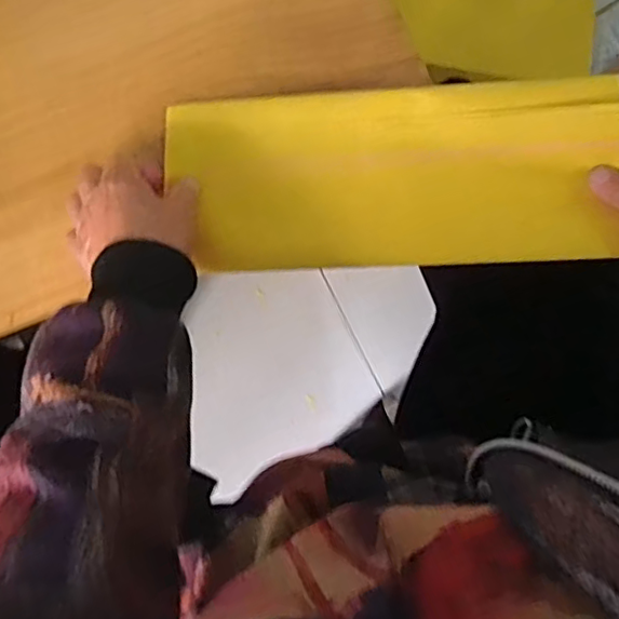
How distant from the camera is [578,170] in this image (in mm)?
415

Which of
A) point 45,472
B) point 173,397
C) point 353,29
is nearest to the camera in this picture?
point 45,472

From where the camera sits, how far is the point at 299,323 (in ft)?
3.030

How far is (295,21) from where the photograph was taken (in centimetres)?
46.6

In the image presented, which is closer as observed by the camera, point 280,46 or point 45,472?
point 45,472

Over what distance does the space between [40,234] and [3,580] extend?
25.6cm

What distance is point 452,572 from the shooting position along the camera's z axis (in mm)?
274

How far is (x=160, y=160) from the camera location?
18.08 inches

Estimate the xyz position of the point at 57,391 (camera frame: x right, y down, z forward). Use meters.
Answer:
(-0.122, 0.037, 0.321)

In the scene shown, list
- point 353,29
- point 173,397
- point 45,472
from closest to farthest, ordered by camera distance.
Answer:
point 45,472 → point 173,397 → point 353,29

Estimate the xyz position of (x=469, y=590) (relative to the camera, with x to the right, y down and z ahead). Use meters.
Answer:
(0.061, 0.103, 0.262)

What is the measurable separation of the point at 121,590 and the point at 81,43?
1.283 feet

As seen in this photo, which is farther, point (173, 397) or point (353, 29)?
point (353, 29)

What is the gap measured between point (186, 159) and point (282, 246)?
3.82 inches

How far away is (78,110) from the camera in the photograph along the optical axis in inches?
18.74

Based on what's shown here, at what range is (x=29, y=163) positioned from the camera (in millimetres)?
471

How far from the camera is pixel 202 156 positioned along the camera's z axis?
1.483 ft

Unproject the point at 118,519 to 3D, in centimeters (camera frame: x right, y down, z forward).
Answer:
(-8.6, 9.0, 30.6)

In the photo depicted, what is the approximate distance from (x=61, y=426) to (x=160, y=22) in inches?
12.77

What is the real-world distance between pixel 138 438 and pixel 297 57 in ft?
0.988

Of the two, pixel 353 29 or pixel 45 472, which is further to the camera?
pixel 353 29

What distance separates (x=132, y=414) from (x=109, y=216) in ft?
0.427

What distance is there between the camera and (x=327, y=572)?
12.09 inches
